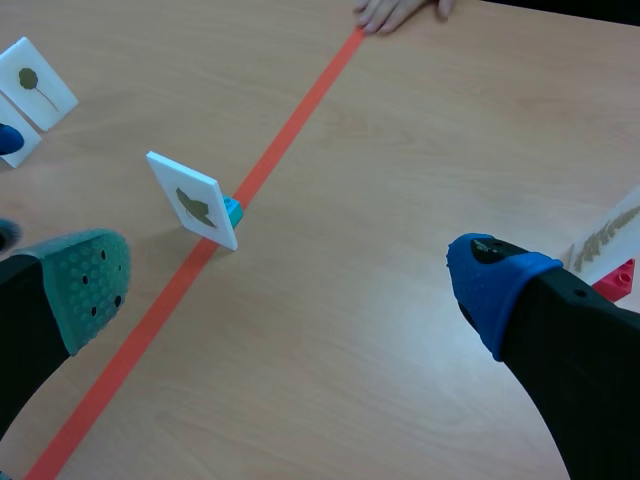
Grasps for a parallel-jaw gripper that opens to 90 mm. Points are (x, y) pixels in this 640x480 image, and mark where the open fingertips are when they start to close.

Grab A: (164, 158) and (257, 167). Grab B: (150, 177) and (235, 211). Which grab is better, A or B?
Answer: B

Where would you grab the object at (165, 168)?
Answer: [[167, 212], [213, 173]]

